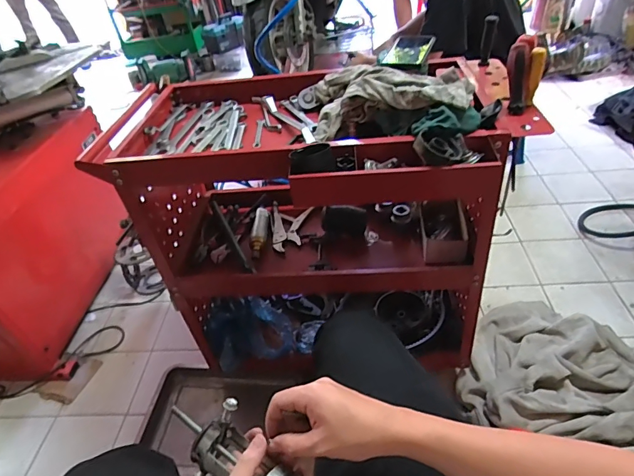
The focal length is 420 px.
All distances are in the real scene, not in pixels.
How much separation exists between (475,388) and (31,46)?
1.53 metres

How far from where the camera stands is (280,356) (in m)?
1.05

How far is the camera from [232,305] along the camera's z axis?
1.10m

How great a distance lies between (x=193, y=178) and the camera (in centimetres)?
102.6

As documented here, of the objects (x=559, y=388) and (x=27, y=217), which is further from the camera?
(x=27, y=217)

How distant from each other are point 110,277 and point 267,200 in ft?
2.44

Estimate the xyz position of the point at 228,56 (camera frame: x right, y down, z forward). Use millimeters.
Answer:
(-545, -1128, 2604)

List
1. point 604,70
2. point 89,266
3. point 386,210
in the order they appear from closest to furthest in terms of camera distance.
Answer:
point 386,210 → point 89,266 → point 604,70

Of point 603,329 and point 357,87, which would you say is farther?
point 603,329

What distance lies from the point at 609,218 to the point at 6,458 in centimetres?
185.8

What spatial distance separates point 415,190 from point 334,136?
397mm

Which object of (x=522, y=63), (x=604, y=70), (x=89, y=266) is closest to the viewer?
(x=522, y=63)

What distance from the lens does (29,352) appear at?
3.777 feet

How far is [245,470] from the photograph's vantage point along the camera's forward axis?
386 millimetres

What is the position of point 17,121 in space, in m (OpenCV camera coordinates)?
(-0.870, -0.338, 1.223)

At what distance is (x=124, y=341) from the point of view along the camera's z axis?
49.98 inches

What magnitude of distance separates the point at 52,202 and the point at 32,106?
11.95 inches

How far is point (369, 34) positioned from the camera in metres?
2.03

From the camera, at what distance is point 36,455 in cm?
104.1

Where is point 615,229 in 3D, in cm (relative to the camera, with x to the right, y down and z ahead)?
(97.6, -2.8, 137.4)

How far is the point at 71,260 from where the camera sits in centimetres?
140.7

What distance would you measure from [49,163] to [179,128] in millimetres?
704

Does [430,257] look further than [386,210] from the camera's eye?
No
